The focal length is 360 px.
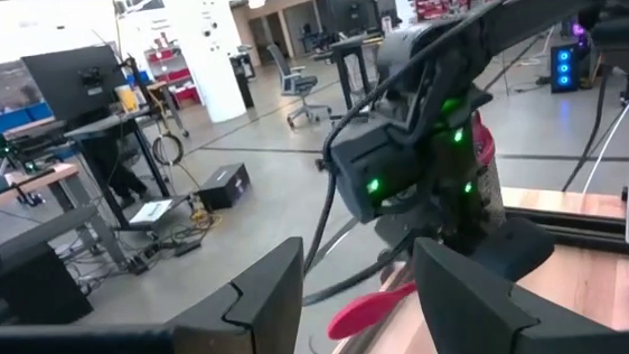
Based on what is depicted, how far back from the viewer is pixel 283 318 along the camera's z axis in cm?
7.8

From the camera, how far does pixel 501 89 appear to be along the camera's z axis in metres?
4.122

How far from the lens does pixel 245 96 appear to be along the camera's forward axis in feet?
20.238

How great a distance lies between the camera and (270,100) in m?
6.409

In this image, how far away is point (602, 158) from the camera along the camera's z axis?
234.1 cm

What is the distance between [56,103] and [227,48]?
11.955ft

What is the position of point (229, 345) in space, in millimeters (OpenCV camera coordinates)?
(-12, 23, 49)

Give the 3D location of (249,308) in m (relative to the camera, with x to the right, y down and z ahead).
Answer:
(-0.012, 0.023, 0.064)

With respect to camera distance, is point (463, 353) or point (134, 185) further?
point (134, 185)

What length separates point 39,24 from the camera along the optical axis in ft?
14.106

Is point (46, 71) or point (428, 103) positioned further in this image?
point (46, 71)

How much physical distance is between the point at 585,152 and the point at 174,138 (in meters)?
3.202

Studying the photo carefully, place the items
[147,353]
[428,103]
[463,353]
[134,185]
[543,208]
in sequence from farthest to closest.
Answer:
[134,185]
[543,208]
[428,103]
[463,353]
[147,353]

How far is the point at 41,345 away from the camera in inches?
1.42

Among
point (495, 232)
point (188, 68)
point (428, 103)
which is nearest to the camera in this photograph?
point (428, 103)

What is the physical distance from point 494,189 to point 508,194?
0.268 meters

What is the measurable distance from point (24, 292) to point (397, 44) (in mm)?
2624

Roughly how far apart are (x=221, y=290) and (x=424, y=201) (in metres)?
0.272

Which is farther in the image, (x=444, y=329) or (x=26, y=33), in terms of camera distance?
(x=26, y=33)

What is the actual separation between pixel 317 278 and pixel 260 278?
80.32 inches

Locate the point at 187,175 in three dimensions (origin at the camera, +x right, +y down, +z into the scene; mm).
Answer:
(-1373, -16, 3968)

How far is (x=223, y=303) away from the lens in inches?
2.61

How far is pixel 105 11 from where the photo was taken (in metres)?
4.872
